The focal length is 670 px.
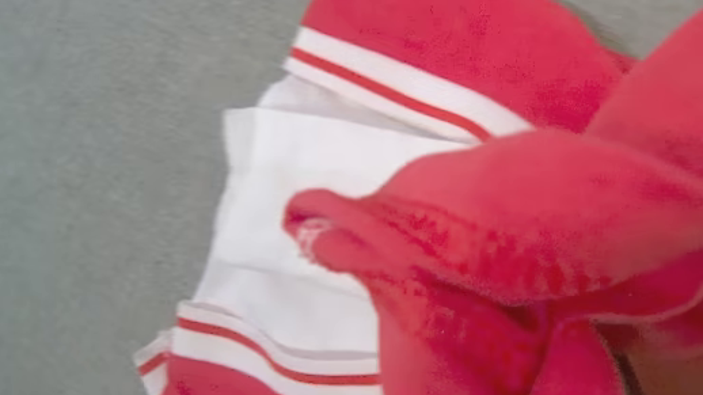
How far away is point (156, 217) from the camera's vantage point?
27.5 centimetres

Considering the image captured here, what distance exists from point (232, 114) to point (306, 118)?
36mm

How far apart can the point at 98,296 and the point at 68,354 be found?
0.092 feet

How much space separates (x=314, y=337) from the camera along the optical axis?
0.707 ft

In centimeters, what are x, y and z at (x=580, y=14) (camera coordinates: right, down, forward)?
(7.1, -5.9, 20.1)

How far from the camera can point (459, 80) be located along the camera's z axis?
0.205 m

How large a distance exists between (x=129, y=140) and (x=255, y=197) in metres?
0.084

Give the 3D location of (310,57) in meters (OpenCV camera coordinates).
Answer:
(-0.013, -0.047, 0.234)

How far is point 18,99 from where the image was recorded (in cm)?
32.8

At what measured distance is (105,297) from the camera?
0.286 meters

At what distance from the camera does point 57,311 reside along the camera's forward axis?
30.0 centimetres

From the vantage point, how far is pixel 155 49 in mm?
289

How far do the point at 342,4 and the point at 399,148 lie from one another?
6.0 cm

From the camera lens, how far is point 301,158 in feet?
0.729

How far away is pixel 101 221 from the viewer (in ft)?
0.954

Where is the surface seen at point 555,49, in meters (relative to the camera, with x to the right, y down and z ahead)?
(0.060, -0.045, 0.193)

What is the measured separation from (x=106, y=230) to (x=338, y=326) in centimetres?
12.0
